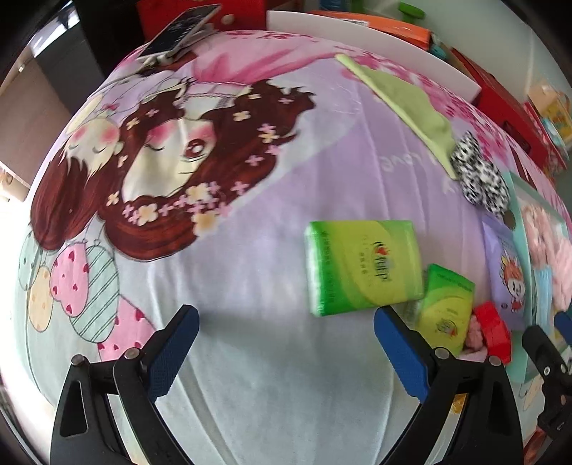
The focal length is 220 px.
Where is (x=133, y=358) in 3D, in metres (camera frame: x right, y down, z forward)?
(-0.057, 0.043, 0.061)

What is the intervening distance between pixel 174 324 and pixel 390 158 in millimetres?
186

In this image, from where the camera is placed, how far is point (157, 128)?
150mm

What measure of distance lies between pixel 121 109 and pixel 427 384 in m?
0.311

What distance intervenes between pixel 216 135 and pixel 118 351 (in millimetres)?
175

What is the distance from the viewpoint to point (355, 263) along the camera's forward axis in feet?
0.339

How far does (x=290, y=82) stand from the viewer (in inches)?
6.91

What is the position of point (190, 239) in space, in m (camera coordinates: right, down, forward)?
(-0.059, -0.004, 0.128)

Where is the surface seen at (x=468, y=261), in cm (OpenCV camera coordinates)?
(15.1, 1.3, 13.4)

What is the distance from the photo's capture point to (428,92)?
7.89 inches

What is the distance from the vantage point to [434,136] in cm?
16.5

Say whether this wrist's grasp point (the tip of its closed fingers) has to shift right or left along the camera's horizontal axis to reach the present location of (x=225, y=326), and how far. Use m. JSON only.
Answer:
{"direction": "left", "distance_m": 0.034}

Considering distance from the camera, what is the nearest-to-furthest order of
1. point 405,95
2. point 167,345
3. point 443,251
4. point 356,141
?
point 167,345
point 443,251
point 356,141
point 405,95

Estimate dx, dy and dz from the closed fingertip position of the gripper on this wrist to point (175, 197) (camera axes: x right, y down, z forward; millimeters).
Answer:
(-75, -68, 5)

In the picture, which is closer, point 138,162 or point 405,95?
point 138,162

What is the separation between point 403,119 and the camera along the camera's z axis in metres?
0.169

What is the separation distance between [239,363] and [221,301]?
37 mm

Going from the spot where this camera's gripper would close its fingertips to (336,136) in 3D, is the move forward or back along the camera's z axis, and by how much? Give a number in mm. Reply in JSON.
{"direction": "forward", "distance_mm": 25}

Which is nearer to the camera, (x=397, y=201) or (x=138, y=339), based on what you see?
(x=138, y=339)

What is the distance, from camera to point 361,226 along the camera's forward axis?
0.356 feet

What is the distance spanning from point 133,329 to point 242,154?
0.142m

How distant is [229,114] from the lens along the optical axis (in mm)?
158

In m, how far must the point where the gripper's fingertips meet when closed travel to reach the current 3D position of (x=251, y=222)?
0.053

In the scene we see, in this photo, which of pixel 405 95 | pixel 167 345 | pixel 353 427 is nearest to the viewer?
pixel 167 345

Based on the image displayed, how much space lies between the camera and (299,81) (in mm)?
177

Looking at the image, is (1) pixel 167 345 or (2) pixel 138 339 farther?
(2) pixel 138 339

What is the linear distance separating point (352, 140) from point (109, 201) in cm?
20.2
